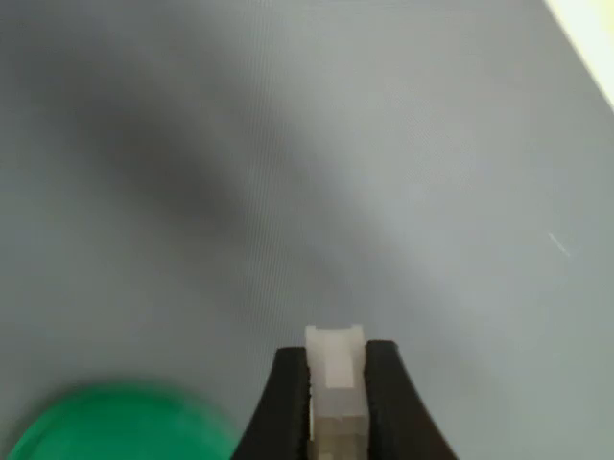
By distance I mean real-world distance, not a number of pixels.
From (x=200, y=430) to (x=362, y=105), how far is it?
0.432ft

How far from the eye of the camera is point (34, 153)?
7.03 inches

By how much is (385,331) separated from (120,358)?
0.09 m

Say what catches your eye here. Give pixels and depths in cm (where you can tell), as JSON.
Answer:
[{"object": "green lid", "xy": [116, 428], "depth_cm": 21.4}, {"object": "white terminal", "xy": [335, 372]}]

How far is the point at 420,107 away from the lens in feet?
0.59

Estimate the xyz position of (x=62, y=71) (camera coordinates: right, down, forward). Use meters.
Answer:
(-0.071, -0.046, 0.170)

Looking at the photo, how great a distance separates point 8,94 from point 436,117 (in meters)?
0.13

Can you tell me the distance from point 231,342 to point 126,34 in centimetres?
10.7

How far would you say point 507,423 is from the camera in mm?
228

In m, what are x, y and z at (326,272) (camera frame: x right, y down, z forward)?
(0.007, 0.015, 0.199)

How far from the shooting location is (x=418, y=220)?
0.635 ft

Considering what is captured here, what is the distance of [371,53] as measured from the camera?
0.566ft

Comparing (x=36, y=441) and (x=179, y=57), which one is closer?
(x=179, y=57)

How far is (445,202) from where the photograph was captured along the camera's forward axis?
0.19m

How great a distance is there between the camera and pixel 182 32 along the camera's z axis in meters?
0.17

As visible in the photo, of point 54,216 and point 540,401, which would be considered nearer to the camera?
point 54,216

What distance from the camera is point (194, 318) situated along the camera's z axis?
0.20 m
